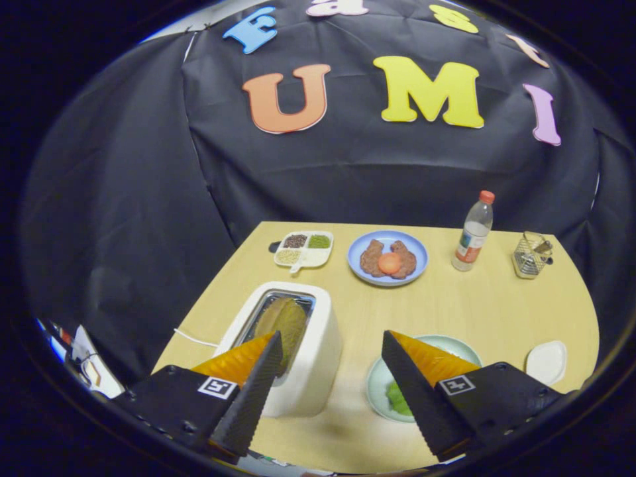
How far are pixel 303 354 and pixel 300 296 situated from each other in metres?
0.10

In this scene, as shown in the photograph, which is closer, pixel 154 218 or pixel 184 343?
pixel 184 343

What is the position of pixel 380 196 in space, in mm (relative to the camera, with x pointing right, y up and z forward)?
(226, 177, 741)

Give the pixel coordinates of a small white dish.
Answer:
(546, 362)

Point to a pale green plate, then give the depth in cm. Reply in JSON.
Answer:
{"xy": [458, 346], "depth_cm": 27.1}

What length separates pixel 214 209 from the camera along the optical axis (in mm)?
859

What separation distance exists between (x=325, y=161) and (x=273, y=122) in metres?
0.25

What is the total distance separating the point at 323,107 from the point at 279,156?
0.26 metres

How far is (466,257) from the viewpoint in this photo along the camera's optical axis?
43.1 cm

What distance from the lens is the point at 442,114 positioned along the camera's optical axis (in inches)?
19.49

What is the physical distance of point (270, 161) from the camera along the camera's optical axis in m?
0.73

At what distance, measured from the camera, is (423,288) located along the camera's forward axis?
44.7 centimetres

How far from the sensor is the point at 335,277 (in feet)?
1.73

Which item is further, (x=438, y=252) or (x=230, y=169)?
(x=230, y=169)

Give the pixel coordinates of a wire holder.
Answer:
(530, 255)

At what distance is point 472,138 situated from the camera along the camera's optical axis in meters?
0.50

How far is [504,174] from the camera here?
526 millimetres

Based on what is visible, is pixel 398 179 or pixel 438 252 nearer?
pixel 438 252

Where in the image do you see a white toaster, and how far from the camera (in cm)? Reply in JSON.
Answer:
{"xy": [309, 374], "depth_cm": 17.7}

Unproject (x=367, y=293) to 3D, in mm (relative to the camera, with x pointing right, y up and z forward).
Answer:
(112, -145, 465)

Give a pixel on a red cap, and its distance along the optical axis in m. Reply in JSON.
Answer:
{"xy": [487, 197], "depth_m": 0.335}

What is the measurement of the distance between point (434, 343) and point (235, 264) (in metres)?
0.58

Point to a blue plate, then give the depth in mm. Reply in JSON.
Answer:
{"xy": [356, 256], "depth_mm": 559}
